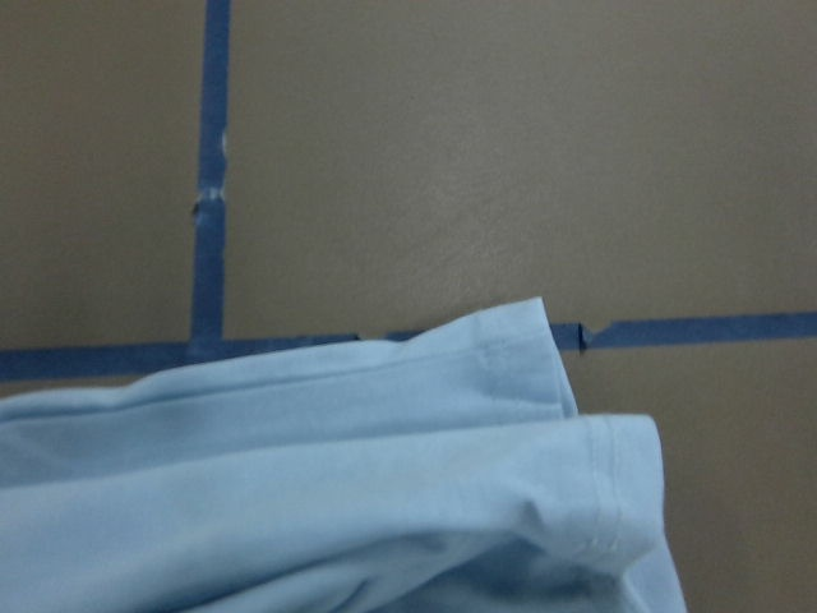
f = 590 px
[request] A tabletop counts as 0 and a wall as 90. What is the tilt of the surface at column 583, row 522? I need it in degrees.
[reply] About 22°.
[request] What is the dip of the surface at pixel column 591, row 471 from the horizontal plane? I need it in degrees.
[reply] About 3°.
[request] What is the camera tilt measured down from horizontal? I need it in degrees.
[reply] About 64°.
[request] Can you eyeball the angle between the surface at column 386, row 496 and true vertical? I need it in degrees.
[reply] About 62°.
